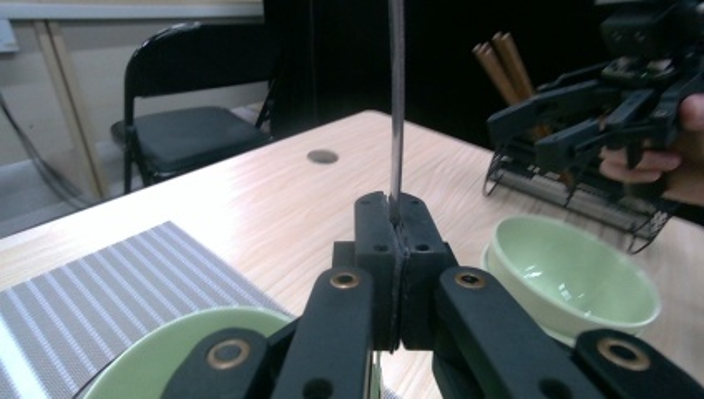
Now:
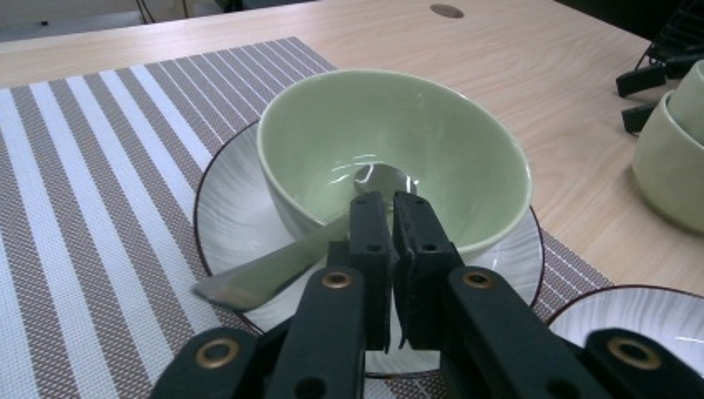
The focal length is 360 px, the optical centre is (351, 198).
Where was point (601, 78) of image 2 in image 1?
[458, 204]
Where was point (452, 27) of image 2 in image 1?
[326, 175]
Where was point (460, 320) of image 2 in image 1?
on the gripper
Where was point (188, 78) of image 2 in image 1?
[43, 303]
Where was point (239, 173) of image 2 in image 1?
out of view
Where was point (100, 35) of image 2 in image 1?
out of view
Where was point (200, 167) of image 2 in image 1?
out of view
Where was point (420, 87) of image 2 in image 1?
[256, 317]
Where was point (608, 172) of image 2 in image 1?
hidden
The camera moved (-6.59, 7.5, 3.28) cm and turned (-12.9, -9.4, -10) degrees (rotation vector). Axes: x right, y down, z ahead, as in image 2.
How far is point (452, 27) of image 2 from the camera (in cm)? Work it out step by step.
Same point in image 1: (326, 175)
Lens distortion: small
With the camera's turn undone = (326, 175) rotated by (12.9, 9.4, 10) degrees = (397, 92)
Disparity in y = 92 - 27 = 65 px
Pixels from centre = 92 - 198 = -106 px
Depth = (focal length * move down - pixels from centre * move ahead) / disparity = (360 * 7.5 - (-106) * 3.28) / 65 = (2700 - (-347.68)) / 65 = 3047.68 / 65 = 46.9 cm
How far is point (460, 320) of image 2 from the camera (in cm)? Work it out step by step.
Same point in image 1: it moves with the camera, so can't triangulate
Estimated depth: about 6.6 cm
